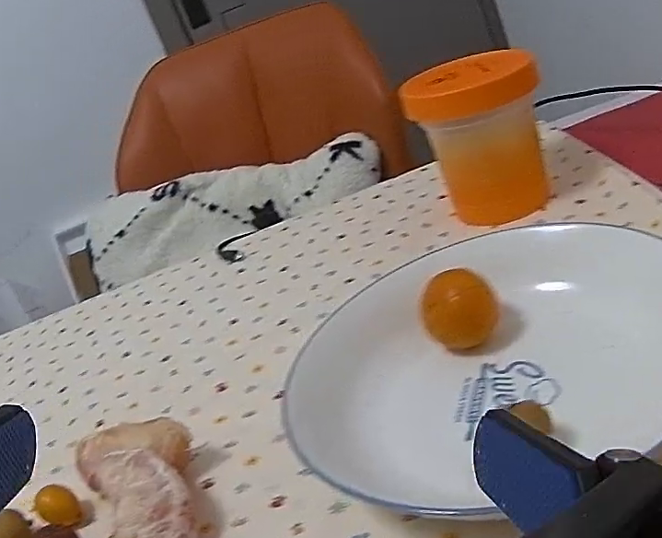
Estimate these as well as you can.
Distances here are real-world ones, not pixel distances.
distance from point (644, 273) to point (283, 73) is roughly seventy-nine centimetres
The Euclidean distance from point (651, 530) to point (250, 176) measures ninety-two centimetres.
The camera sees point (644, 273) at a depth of thirty-two centimetres.
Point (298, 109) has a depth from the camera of one hundred two centimetres.
